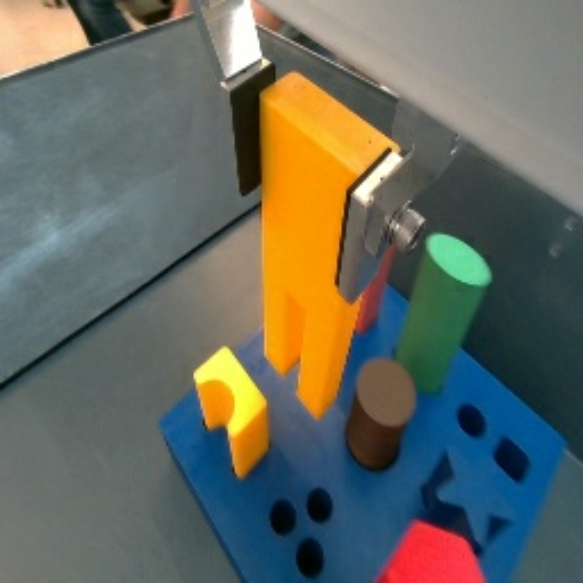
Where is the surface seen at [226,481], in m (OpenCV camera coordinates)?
(-0.043, 0.105, 0.260)

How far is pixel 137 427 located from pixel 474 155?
0.36 m

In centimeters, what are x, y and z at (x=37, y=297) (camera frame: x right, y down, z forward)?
(-25.6, 0.4, 36.5)

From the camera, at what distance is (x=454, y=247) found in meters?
0.24

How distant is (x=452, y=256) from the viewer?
239 mm

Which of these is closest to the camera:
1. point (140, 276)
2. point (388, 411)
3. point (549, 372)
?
point (388, 411)

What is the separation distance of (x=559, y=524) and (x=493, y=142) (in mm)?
338

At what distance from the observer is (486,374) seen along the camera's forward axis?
0.31 metres

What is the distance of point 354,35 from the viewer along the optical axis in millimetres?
80

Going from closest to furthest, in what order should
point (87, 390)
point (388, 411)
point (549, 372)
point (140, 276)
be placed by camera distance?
point (388, 411) < point (549, 372) < point (87, 390) < point (140, 276)

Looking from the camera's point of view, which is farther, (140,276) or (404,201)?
(140,276)

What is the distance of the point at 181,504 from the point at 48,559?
0.10 metres

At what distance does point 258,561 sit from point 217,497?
44 millimetres

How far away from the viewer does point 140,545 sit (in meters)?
0.28

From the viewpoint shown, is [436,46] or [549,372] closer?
[436,46]

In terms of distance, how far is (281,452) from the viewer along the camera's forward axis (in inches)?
10.70

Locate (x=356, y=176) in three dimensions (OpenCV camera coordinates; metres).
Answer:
(0.023, -0.028, 0.115)

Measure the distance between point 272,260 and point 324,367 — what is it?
49 mm

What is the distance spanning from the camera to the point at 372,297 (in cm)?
30.8

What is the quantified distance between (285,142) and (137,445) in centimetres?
27.6

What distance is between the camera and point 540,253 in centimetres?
30.5

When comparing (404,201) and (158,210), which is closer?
(404,201)

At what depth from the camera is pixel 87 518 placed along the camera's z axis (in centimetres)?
29.1
